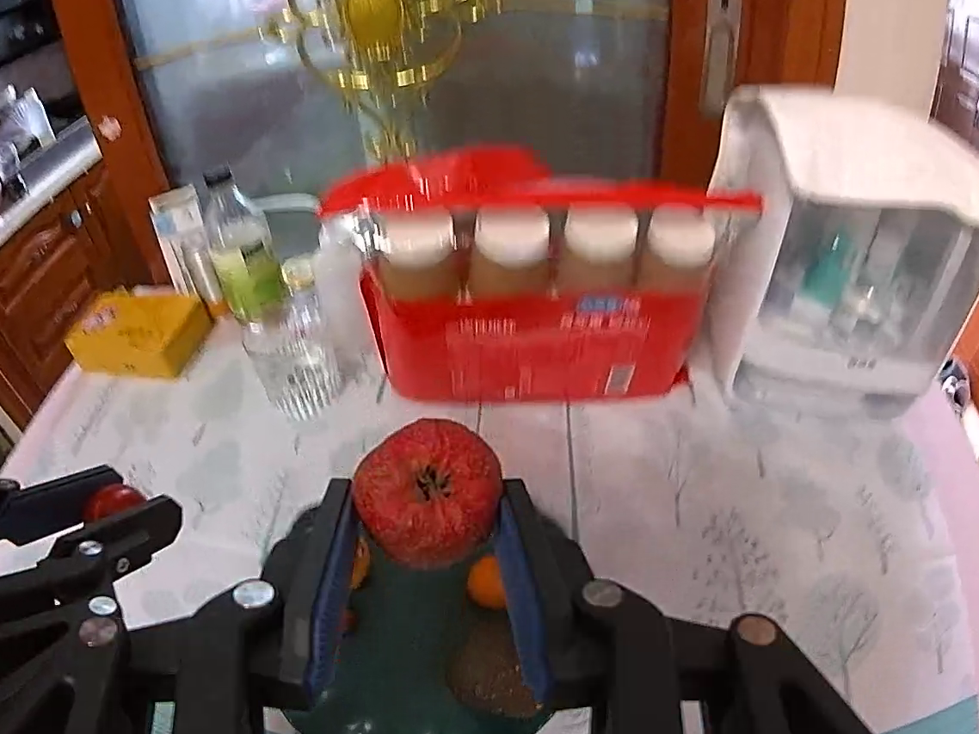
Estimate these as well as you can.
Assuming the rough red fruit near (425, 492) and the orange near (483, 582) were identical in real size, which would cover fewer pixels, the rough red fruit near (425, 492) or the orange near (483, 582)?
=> the orange
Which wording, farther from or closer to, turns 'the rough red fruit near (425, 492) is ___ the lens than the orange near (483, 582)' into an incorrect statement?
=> farther from
